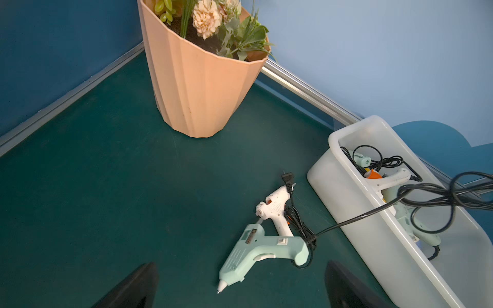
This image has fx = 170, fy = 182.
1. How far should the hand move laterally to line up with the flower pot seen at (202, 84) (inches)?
2.1 in left.
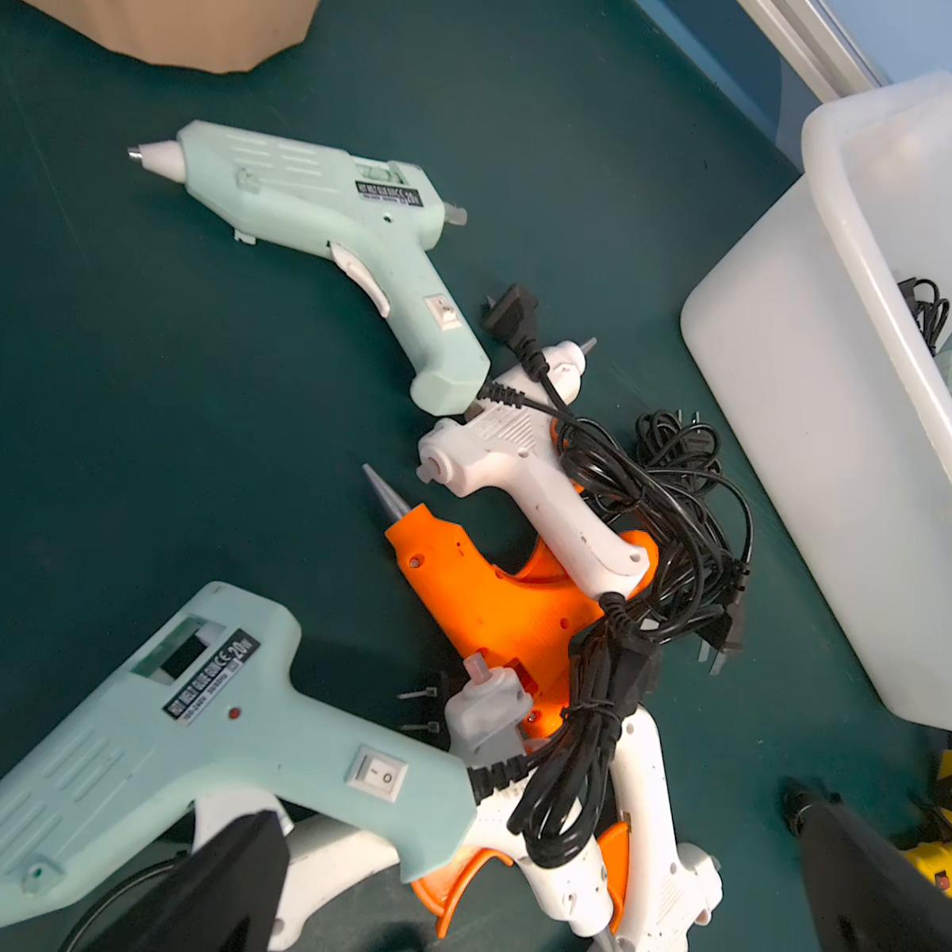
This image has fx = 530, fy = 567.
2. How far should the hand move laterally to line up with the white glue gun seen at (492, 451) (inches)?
0.9 in left.
